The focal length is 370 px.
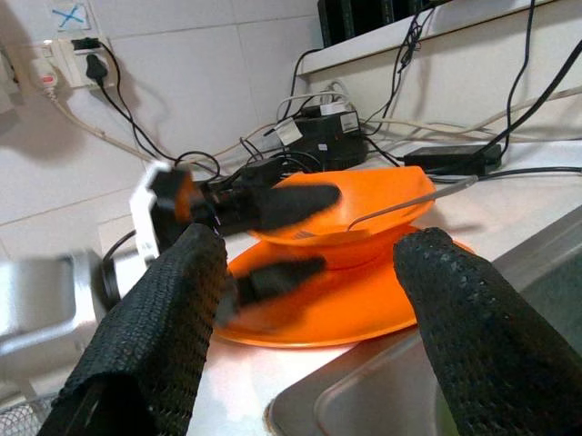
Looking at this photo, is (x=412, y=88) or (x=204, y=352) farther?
(x=412, y=88)

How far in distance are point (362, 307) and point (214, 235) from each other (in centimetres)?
20.5

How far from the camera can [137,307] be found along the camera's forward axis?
0.07 meters

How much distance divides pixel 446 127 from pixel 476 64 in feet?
0.33

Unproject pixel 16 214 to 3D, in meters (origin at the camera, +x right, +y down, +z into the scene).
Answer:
(-0.496, 0.004, 0.651)

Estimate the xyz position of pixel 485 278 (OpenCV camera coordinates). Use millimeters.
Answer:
(38, 13, 71)

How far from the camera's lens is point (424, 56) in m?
0.61

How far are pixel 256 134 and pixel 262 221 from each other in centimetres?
58.7

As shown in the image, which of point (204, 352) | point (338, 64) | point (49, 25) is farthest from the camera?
point (338, 64)

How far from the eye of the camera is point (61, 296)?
20.6 centimetres

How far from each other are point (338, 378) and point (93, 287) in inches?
6.24

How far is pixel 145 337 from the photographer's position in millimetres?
60

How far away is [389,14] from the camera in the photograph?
2.249 feet

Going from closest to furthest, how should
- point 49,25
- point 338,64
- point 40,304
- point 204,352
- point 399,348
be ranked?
point 204,352 → point 40,304 → point 399,348 → point 49,25 → point 338,64

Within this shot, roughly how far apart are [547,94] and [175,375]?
0.48 metres

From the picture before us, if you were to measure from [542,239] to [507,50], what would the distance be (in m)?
0.30

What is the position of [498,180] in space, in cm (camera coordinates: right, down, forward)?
(28.5, -4.5, 49.2)

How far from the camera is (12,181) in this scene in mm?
635

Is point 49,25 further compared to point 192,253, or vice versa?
point 49,25

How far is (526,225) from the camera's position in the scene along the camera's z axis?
0.36 m

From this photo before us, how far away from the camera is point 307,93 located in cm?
90.1

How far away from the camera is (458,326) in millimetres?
71

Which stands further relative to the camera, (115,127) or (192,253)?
(115,127)
